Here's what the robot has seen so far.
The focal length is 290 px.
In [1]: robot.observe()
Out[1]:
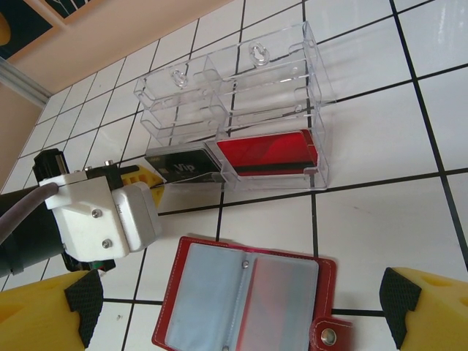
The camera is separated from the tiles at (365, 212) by 23.3 centimeters.
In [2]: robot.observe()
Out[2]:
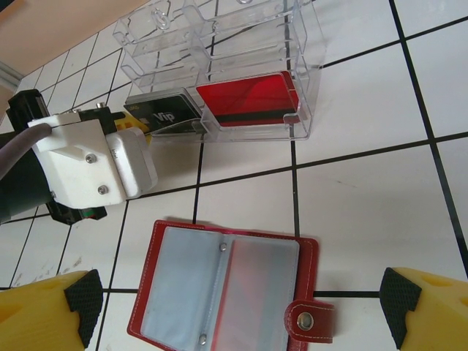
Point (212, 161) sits 29.4 centimeters from the camera.
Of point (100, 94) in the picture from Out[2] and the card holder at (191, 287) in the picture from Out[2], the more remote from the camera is point (100, 94) in the picture from Out[2].
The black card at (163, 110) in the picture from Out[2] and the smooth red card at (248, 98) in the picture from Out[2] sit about 9.7 centimeters from each other.
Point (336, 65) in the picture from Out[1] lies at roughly 32.1 centimeters from the camera.
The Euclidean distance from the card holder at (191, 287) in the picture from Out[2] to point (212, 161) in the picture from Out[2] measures 12.1 centimeters.
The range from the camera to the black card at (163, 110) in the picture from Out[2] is 29.7 centimeters.
